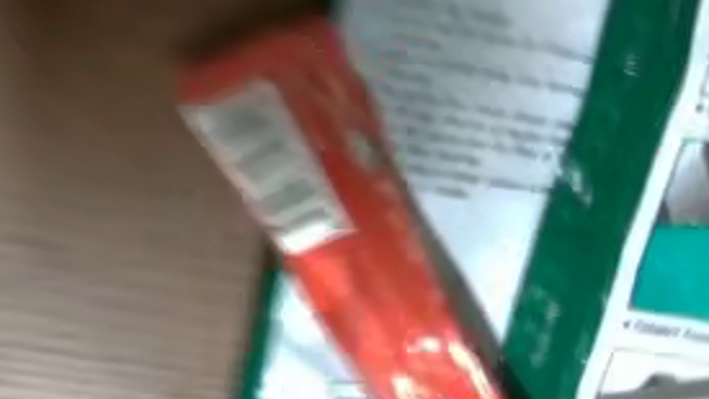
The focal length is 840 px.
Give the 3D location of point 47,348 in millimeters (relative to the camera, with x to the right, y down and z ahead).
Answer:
(-61, 30, 161)

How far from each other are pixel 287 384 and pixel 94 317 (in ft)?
0.135

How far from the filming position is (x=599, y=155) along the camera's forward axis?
0.176 metres

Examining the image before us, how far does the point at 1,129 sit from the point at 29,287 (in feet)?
0.102

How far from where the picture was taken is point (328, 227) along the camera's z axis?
0.510 ft

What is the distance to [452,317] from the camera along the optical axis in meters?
0.166

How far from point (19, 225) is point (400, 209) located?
73 mm

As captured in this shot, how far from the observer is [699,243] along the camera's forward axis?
18.6 cm

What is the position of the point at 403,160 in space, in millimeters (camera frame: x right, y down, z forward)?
(9, -8, 167)

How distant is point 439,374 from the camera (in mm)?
165

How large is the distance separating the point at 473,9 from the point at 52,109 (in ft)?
0.271

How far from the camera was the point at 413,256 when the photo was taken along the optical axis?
16.1cm

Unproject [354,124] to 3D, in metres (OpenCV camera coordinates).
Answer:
(0.000, -0.014, 0.157)

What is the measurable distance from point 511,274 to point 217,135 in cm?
6.8

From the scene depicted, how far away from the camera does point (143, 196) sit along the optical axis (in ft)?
0.530

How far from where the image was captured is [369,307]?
159 mm

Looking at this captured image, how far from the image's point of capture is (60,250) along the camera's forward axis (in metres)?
0.158

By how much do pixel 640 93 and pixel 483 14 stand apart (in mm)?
36
